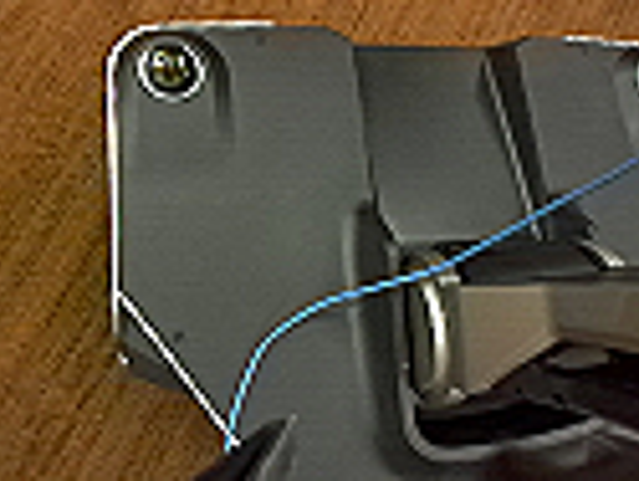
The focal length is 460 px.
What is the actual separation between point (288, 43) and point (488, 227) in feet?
0.910

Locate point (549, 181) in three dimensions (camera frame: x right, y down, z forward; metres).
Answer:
(0.252, -0.065, 0.489)

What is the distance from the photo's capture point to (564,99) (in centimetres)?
50.8

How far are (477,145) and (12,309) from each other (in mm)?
638

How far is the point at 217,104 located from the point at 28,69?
41.1 cm

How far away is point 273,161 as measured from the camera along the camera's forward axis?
435 millimetres

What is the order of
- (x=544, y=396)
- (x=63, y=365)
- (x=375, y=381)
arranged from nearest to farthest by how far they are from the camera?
(x=544, y=396), (x=375, y=381), (x=63, y=365)

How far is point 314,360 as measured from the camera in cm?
39.3

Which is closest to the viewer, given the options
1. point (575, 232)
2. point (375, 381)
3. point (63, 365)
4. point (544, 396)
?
point (544, 396)

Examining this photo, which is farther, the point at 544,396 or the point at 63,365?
the point at 63,365

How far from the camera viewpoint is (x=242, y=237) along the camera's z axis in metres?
0.417

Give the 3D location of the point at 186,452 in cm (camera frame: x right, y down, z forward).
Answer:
(-18.5, 29.9, 67.1)

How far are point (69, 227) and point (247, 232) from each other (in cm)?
38.5

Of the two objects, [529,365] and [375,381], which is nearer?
[529,365]

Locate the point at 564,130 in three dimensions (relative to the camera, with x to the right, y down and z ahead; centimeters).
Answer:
(27.7, -12.4, 50.2)

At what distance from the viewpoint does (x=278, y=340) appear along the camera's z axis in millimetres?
395

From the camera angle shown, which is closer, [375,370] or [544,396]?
[544,396]

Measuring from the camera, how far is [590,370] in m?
0.296

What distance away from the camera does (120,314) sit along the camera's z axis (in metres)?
0.401

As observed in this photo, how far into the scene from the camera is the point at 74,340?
2.178 feet

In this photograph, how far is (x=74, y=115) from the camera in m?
0.688

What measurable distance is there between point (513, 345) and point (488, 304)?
0.106 feet

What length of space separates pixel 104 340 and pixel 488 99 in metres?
0.594
